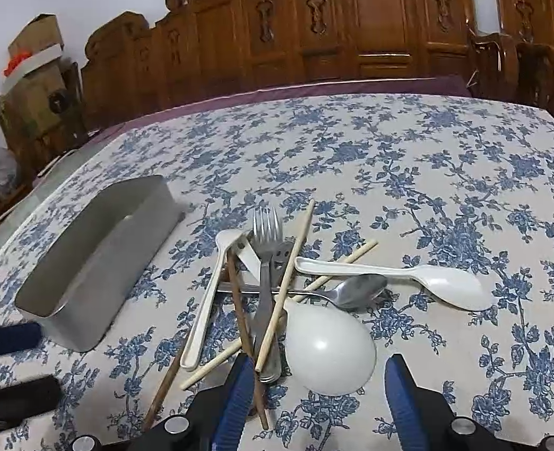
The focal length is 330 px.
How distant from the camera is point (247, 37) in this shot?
1.262 meters

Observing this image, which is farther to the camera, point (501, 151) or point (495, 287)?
point (501, 151)

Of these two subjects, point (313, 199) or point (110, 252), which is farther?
point (313, 199)

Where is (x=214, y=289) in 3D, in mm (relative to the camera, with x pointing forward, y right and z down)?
(256, -51, 50)

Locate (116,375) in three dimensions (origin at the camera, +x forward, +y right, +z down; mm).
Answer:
(225, -136, 114)

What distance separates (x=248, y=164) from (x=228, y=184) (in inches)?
1.96

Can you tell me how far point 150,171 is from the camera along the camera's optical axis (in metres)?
0.543

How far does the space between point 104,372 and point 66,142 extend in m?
1.969

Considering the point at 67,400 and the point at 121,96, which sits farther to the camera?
the point at 121,96

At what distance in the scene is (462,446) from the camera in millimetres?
55

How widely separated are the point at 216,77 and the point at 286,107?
928mm

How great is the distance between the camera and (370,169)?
1.206 ft

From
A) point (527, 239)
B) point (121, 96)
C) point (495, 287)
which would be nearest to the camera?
point (495, 287)

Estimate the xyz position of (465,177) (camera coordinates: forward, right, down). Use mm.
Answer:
(319, 206, -61)

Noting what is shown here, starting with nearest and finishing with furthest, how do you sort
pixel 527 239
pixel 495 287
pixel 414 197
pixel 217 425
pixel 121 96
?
pixel 217 425, pixel 495 287, pixel 527 239, pixel 414 197, pixel 121 96

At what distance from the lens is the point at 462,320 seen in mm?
190

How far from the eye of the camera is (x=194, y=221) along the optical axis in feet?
1.210

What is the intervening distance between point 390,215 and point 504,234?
0.109 meters

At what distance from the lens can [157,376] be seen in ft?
0.709

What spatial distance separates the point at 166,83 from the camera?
1508 millimetres

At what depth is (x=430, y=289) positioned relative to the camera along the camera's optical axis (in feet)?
0.665

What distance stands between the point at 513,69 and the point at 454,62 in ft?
1.883

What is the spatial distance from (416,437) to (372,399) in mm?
112
